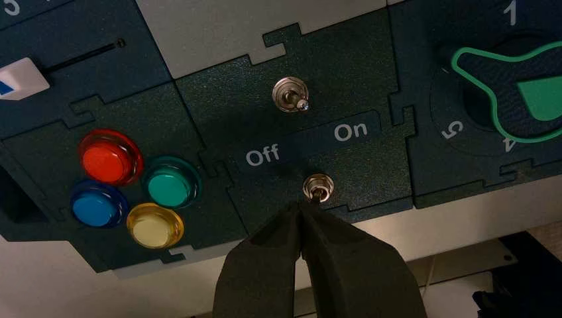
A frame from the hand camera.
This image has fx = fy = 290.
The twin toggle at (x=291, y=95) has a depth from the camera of 133 millimetres.
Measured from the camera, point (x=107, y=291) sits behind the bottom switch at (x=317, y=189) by 174 millimetres.
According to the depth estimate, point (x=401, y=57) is 128 millimetres from the camera.
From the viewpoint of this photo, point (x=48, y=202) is 164 millimetres away.
